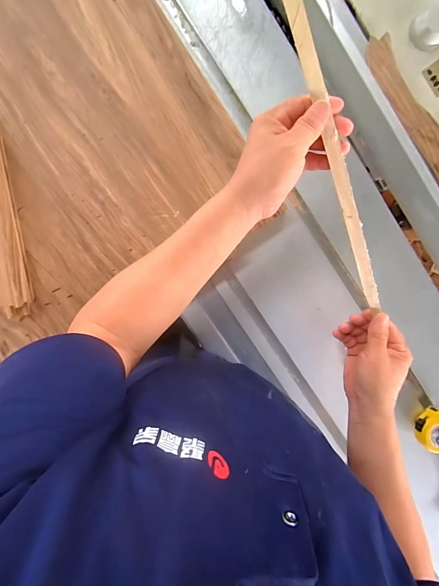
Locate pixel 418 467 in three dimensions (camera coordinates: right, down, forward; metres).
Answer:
(0.361, 0.315, 0.580)

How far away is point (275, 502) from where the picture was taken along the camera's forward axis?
0.767 ft

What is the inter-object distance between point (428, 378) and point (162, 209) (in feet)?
1.770

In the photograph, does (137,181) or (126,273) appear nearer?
(126,273)

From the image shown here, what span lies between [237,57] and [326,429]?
623 millimetres

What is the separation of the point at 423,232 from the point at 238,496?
1.489 feet

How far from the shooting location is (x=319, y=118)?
0.292m

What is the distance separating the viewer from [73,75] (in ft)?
1.448

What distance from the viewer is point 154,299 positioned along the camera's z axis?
13.09 inches

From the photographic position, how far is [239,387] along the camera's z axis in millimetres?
368

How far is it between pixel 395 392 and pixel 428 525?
39.1 cm

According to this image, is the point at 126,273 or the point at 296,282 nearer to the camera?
the point at 126,273

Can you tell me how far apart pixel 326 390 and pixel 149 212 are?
41.7 cm

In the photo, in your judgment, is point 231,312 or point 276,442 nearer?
point 276,442

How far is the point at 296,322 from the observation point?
1.768 feet

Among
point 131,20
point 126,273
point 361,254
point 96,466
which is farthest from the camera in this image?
point 131,20

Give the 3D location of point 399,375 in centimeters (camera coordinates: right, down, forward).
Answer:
(22.7, 10.3, 40.0)

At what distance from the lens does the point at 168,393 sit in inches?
11.79

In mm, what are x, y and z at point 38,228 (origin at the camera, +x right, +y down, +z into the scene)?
(-289, -104, 486)

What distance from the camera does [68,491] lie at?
0.169m

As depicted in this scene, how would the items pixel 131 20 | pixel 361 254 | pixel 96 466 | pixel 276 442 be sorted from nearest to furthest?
pixel 96 466, pixel 276 442, pixel 361 254, pixel 131 20

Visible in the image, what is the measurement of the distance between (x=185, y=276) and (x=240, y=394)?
14.7 cm

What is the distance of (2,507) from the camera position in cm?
15.4
